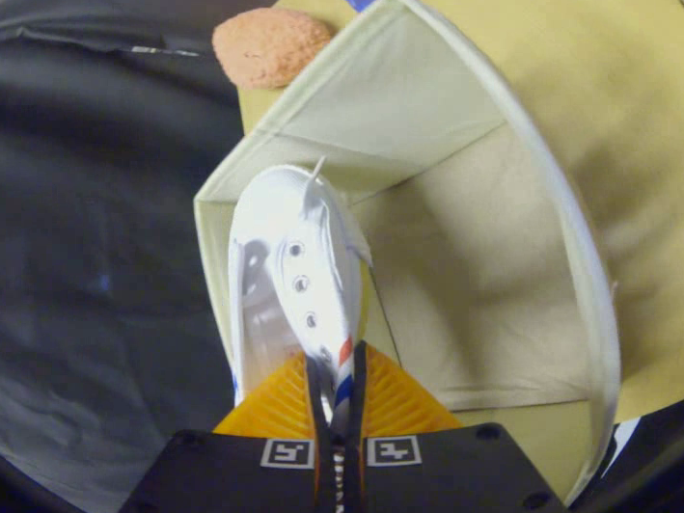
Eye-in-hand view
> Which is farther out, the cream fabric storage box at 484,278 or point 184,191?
point 184,191
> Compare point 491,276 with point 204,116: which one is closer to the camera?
point 491,276
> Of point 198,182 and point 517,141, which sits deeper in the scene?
point 198,182
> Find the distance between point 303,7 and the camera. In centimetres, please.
about 34.9cm
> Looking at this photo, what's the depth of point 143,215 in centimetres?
about 46.7cm
